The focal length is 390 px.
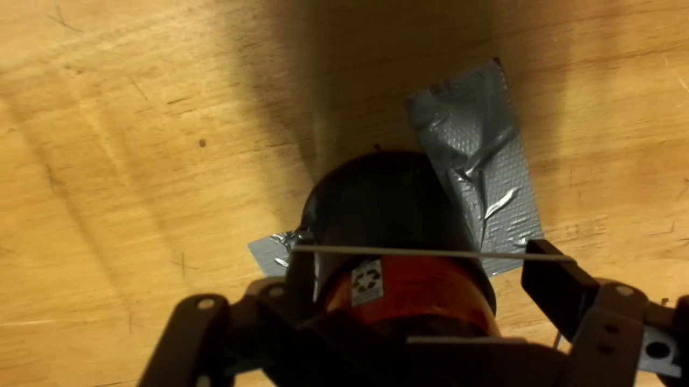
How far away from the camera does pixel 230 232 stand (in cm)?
23.4

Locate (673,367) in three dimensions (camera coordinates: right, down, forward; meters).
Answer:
(0.092, 0.048, 0.111)

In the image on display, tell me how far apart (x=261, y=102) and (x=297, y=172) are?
4.2 centimetres

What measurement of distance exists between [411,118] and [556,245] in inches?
4.75

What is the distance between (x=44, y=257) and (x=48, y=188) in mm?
50

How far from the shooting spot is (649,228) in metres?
0.230

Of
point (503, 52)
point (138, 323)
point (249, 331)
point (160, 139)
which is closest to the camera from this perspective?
point (249, 331)

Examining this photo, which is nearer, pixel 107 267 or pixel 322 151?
pixel 322 151

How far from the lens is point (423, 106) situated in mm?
199

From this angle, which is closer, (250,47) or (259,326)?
(259,326)

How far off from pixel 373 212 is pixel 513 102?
91 mm

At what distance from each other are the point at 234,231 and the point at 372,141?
98 mm

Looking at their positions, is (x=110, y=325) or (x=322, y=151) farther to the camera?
(x=110, y=325)

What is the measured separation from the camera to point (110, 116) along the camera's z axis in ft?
0.668

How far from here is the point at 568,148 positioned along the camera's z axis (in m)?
0.208

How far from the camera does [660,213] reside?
225 mm

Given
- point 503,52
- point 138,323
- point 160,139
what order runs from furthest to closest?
point 138,323 → point 160,139 → point 503,52

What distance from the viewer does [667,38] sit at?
0.183m

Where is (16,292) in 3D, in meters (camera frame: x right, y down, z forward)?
(-0.214, 0.063, 0.257)

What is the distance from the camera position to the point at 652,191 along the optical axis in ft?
0.719

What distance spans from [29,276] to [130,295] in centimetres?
6.3

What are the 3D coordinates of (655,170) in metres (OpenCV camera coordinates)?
(0.167, -0.013, 0.213)

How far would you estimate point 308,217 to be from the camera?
223mm
